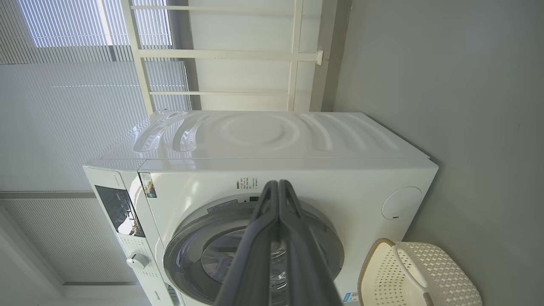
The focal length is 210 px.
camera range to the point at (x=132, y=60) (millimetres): 1019
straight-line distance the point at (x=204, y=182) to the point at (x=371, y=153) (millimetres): 390
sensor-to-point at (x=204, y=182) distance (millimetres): 434
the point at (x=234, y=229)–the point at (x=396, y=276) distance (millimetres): 490
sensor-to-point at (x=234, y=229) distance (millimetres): 469
